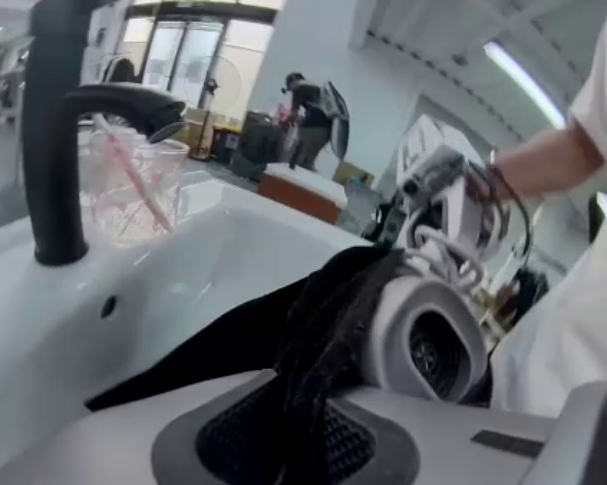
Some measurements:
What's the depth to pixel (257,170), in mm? 2818 millimetres.
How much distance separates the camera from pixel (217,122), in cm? Its depth is about 304.2 centimetres.
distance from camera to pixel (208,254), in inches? That's 11.5 inches.
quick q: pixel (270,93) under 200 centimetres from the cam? no
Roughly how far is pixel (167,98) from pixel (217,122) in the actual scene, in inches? Straight line: 145.9 inches.
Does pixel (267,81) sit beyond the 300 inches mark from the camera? no
